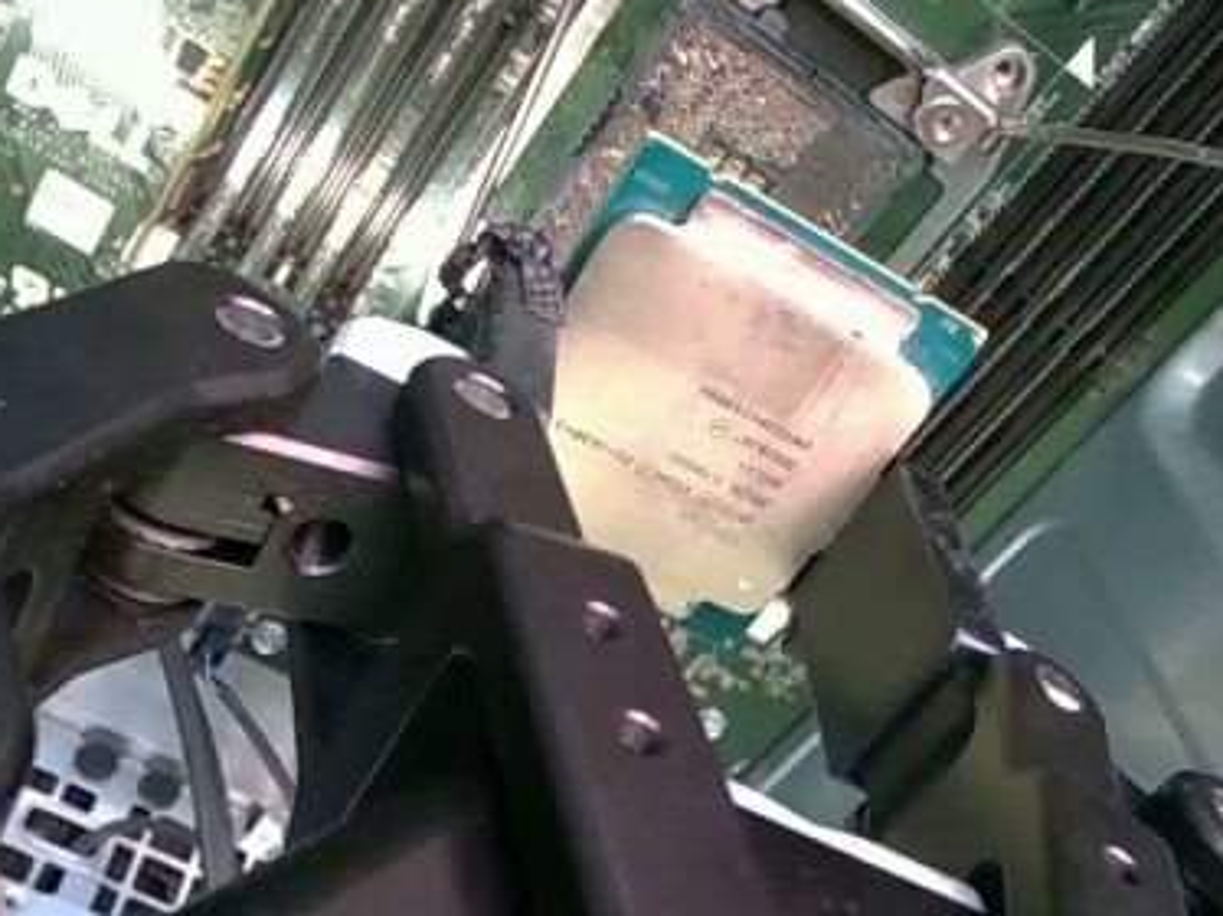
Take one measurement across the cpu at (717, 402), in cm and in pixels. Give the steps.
True size ≈ 4.3 cm
Edge pixels: (564, 307), (864, 493)
Size in the image = √((864 - 564)² + (493 - 307)²) = 353 px
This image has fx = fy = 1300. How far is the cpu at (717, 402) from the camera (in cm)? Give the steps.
Distance = focal length · true size / size in the image = 1300 · 4.3 / 353 = 15.8 cm
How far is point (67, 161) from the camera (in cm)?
23.1
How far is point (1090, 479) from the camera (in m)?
0.26
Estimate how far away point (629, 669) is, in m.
0.09
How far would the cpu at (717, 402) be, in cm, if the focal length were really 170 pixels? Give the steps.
Distance = focal length · true size / size in the image = 170 · 4.3 / 353 = 2.1 cm
